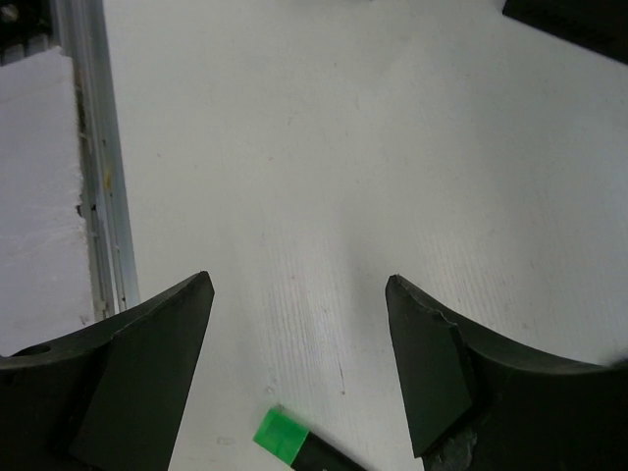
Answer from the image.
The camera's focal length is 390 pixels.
(1) Tell me how far it is between pixel (215, 155) and pixel (71, 318). [m] Reply in plain English.
Solution: Approximately 0.188 metres.
(2) Looking at this photo, is pixel (235, 194) or pixel (145, 385) farther from where the picture was taken? Reply in plain English.
Solution: Pixel (235, 194).
(3) Pixel (611, 194) is how far from the camera? [m] Reply in plain English.
Solution: Depth: 0.246 metres.
